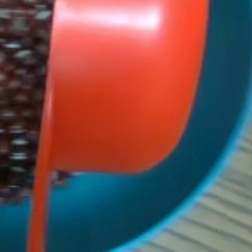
The orange scoop at column 132, row 33 sits 4.1 inches from the camera.
In the real scene, the orange scoop at column 132, row 33 and point column 208, row 21 are separated by 4.9 inches, point to point.
The scene depth at point column 208, row 26 is 8.8 inches.
The distance separating point column 234, row 157 and point column 208, row 26 is roughly 4.1 inches.
The vector from point column 7, row 228 to point column 19, row 234 has a length of 0.2 inches.
The z-distance from the camera to point column 234, row 157 is 12.0 inches.
The camera is separated from point column 7, row 228 by 8.1 inches.
